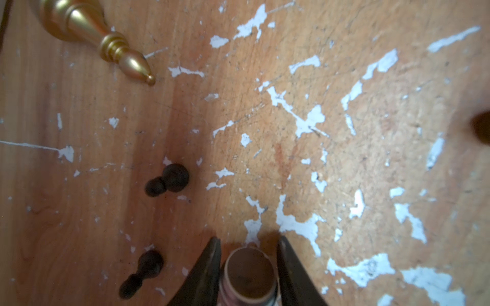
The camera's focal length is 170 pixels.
Input: If the robot finishes with the gold pawn located at (72, 19) and moves on to the dark pawn located at (172, 182), is its sideways motion in the image to the left or right?
Output: right
Input: To grab the dark pawn located at (172, 182), should the gripper head right or left in the camera's view?
Output: left
Input: Which of the gold pawn located at (72, 19) or the dark pawn located at (172, 182) sits with a smaller gap to the image's lower border?
Output: the dark pawn
Input: Which way, left or right, should a helper shove the gold pawn located at (72, 19), as seen by the camera, so the gap between it and the gripper shrinks?
Output: right
